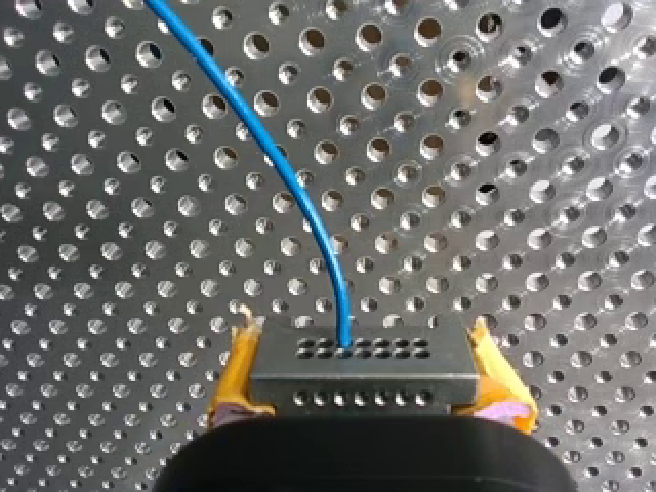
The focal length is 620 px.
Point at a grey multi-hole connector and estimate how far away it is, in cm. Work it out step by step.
Location: (406, 372)
Opposite edges: (255, 366), (474, 366)
Size in pixels = 474 − 255 = 219 px
Actual size ≈ 4.0 cm
Distance = focal length × actual size ÷ size in pixels = 620 × 4.0 ÷ 219 = 11.3 cm
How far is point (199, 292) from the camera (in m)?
0.28
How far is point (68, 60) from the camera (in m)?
0.23
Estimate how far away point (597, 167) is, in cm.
22.5
